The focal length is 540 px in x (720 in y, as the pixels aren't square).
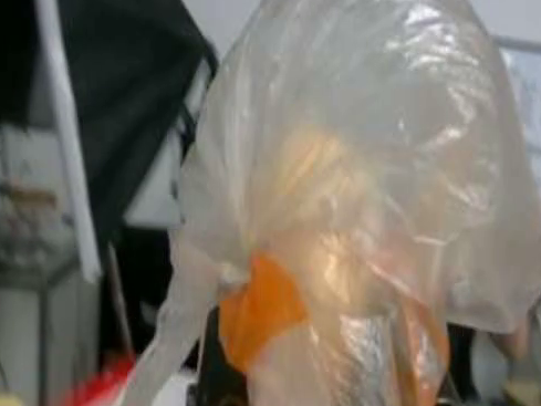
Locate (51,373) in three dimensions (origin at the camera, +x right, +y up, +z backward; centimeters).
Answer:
(-78.3, -45.8, -185.8)

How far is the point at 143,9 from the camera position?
1.22 meters

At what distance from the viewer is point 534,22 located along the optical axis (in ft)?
8.72

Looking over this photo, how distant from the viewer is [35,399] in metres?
1.67

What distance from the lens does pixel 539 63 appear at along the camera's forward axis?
8.663 feet

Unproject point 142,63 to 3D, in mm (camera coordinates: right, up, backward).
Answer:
(-288, 231, -1223)

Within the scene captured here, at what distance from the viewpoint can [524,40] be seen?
2.66m

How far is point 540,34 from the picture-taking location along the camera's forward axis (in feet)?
8.73

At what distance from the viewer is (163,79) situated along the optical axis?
1.26 m

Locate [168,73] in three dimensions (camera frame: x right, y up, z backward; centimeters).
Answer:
(-23.8, 22.2, -127.1)

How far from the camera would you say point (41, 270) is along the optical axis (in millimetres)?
1705

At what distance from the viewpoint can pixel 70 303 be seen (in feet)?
6.74
